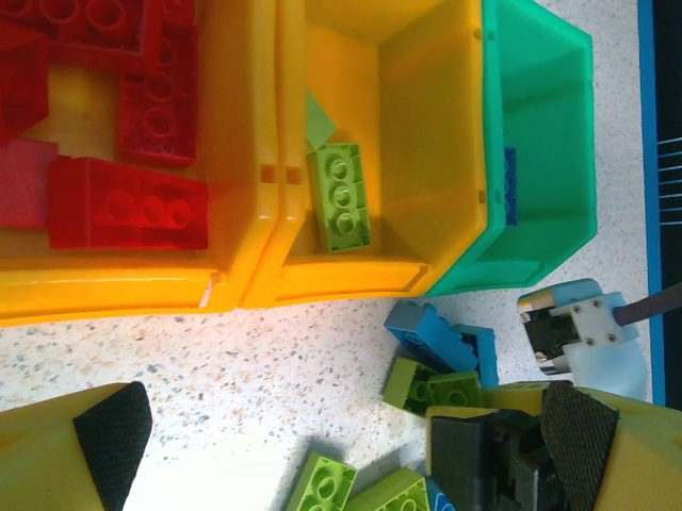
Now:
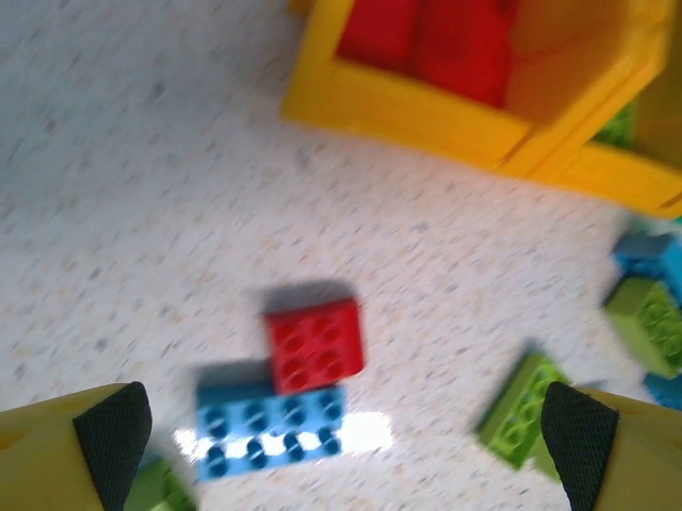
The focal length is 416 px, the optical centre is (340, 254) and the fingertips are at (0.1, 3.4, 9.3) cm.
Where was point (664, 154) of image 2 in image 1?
[408, 236]
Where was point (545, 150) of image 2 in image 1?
[241, 286]
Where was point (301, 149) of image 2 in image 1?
out of view
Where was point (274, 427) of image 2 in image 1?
out of view
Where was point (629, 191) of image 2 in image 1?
[366, 285]
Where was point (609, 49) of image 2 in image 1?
[248, 206]
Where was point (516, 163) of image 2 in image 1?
[218, 302]
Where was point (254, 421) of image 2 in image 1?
out of view
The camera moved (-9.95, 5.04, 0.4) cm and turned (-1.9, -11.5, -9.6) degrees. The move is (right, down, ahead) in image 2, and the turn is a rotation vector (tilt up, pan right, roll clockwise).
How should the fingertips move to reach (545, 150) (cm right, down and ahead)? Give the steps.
Match in image 1: (241, 286)
Lens distortion: small
With the camera's turn undone = (241, 286) rotated by (1.9, 11.5, 9.6) degrees = (323, 262)
Shift in x = 323 - 545 = -222 px
Pixels from centre = 323 - 340 = -17 px
Depth = (focal length * move right - pixels from centre * move ahead) / shift = (416 * (-9.95) - (-17) * 0.4) / (-222) = (-4139.2 - (-6.8)) / (-222) = -4132.4 / (-222) = 18.6 cm
Right of the camera = (x - centre x) * depth / focal length = (545 - 340) * 18.6 / 416 = 9.2 cm
Down from the camera = (y - centre y) * depth / focal length = (150 - 254) * 18.6 / 416 = -4.7 cm
Offset = (right, down, depth) - fingertips = (9.2, -4.7, 18.6) - (0.1, 3.4, 9.3) = (9.1, -8.1, 9.3) cm
Would closing now pinch that exact spot? no
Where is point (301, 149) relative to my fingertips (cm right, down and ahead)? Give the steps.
Match in image 1: out of view, so can't triangulate
Estimated depth ≈ 18.9 cm
Right of the camera = (x - centre x) * depth / focal length = (301 - 340) * 18.9 / 416 = -1.8 cm
Down from the camera = (y - centre y) * depth / focal length = (149 - 254) * 18.9 / 416 = -4.8 cm
Offset = (right, down, depth) - fingertips = (-1.8, -4.8, 18.9) - (0.1, 3.4, 9.3) = (-1.9, -8.2, 9.6) cm
Would closing now pinch that exact spot? no
